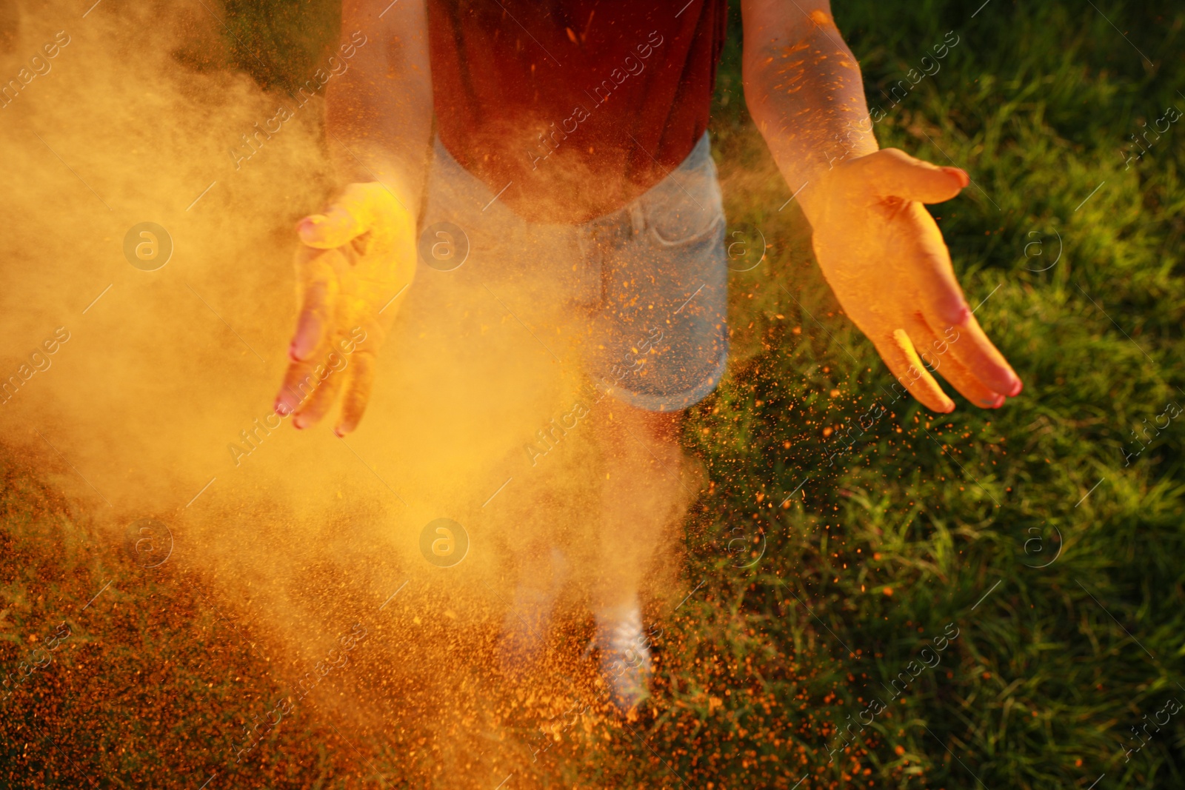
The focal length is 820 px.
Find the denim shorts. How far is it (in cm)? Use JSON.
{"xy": [600, 278], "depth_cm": 97.8}
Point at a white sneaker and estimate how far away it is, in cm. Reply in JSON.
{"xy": [623, 657], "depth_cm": 112.8}
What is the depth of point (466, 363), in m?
1.144
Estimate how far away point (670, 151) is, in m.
0.896
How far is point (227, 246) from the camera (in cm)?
122.0
